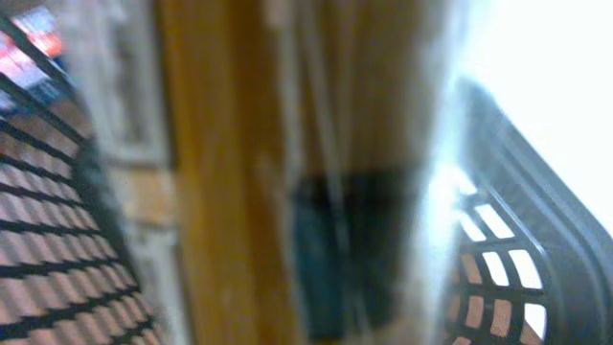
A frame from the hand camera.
Is the surface at column 570, row 314 less than 11 cm out from the lens? (yes/no)
no
From where this photo was taken, how far away is the surface at column 581, row 314? Roughly is fine.
18 cm
From the camera, how far is the surface at column 574, row 302? Roughly is fine.
18 cm
depth from camera for the surface at column 610, row 178
Roughly is fine.
26 cm
How far does the surface at column 574, row 302 sit from the surface at column 610, row 178? Roughly is fine.
15 cm
quick q: the surface at column 598, row 308 under 40 cm from the cam? (yes/no)
yes
Checking: how far is the surface at column 598, row 308 from the surface at column 581, row 314? Roughly is fine.
1 cm
